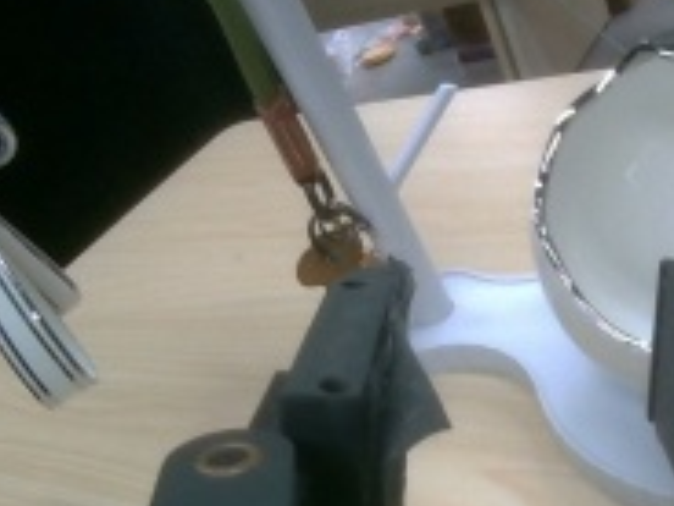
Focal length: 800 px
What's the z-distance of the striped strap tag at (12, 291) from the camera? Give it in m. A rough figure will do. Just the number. 0.28
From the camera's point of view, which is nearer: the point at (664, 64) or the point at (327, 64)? point at (664, 64)
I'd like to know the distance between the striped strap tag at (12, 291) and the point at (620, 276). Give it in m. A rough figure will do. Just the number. 0.21
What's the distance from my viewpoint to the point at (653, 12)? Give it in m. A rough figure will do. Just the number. 2.11
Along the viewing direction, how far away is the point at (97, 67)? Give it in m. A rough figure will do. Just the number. 1.30
